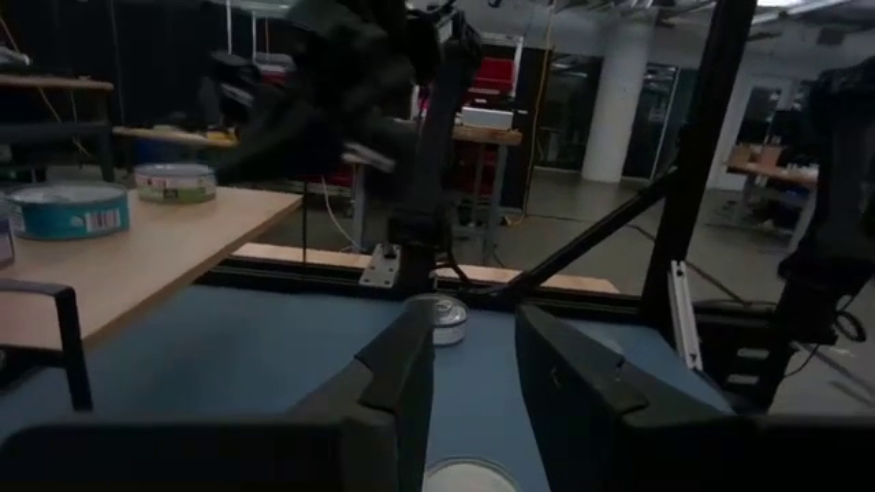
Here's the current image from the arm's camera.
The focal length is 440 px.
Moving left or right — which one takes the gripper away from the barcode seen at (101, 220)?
right
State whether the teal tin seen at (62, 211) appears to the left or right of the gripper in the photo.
left
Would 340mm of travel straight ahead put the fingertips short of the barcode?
Nope.
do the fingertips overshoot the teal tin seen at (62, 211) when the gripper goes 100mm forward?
Nope.
